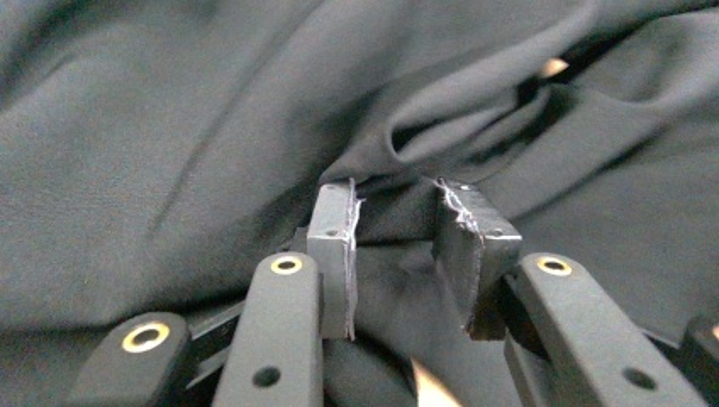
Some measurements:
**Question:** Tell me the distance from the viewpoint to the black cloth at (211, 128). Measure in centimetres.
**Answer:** about 10 cm

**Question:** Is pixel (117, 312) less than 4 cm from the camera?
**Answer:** no

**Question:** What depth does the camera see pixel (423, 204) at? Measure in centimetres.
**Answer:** about 12 cm

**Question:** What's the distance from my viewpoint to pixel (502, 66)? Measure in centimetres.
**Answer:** about 10 cm

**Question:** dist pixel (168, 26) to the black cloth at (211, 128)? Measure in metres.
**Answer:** about 0.03 m

